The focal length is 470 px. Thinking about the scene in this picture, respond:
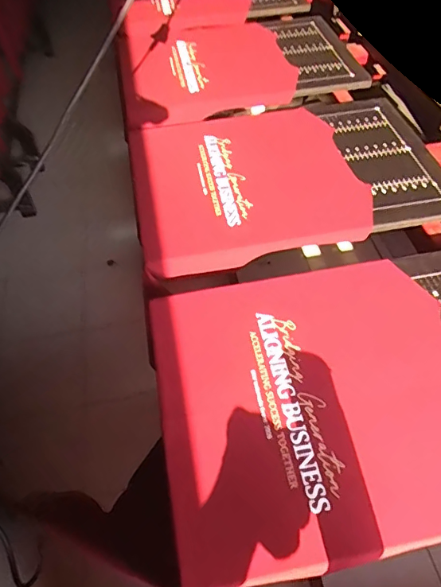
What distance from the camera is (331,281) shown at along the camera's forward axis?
744 millimetres

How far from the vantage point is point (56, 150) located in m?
2.647

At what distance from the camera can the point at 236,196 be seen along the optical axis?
893mm

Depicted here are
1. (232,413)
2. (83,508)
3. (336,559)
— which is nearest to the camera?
(336,559)

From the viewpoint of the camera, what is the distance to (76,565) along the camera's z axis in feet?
4.145

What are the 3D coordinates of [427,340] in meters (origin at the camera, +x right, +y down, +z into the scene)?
(0.300, 0.068, 0.676)

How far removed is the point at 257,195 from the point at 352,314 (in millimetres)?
320

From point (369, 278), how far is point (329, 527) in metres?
0.383

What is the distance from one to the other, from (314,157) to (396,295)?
386 mm

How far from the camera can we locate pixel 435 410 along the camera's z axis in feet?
2.024

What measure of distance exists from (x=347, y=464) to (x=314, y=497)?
5.9 centimetres

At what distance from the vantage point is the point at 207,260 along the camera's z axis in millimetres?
829

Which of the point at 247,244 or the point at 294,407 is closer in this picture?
the point at 294,407

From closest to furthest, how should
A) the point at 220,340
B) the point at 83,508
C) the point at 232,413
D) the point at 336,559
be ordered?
the point at 336,559 → the point at 232,413 → the point at 220,340 → the point at 83,508

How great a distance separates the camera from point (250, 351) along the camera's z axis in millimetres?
667

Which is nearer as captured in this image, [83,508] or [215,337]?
[215,337]

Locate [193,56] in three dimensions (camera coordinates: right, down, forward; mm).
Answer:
(-75, -650, 1273)

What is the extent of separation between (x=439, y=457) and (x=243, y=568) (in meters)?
0.276

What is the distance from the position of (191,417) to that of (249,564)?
7.26 inches

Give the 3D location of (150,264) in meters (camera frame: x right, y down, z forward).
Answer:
(-0.120, -0.049, 0.790)

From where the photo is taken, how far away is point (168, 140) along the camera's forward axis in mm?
1022

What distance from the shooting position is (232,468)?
1.869ft

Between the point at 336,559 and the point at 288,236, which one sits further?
the point at 288,236
